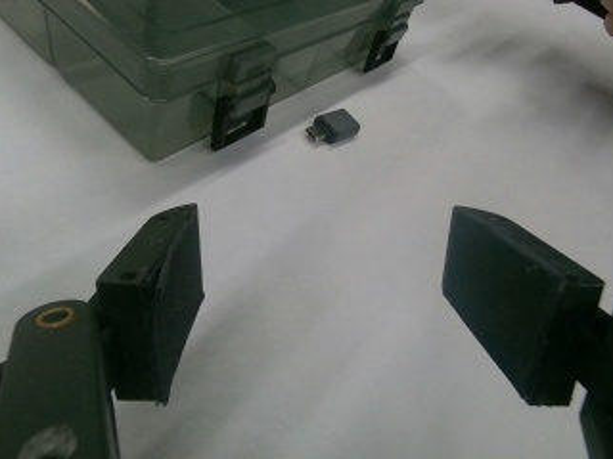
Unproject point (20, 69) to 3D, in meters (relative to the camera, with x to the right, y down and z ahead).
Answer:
(-0.117, -0.065, 0.162)

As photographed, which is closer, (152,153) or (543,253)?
(543,253)

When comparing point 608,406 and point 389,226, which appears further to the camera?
point 389,226

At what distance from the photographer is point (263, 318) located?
0.445 feet

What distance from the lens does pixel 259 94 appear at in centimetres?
15.9

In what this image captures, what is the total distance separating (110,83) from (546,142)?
25.5 centimetres

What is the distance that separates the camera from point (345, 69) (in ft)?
0.789

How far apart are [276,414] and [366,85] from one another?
7.33 inches

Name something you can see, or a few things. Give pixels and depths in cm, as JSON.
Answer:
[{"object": "box", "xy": [192, 58], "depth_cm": 12.9}]

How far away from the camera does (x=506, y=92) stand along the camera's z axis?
0.959 ft

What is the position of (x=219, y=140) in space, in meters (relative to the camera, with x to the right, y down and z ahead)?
(-0.034, -0.035, 0.161)

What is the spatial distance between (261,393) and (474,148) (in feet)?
0.603

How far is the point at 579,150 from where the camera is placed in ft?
0.915

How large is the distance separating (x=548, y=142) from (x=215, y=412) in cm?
26.0

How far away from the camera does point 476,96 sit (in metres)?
0.276

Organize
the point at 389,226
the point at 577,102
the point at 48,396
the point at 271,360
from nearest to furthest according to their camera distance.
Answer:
the point at 48,396
the point at 271,360
the point at 389,226
the point at 577,102

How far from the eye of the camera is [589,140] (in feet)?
0.952

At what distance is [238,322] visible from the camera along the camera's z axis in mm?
132
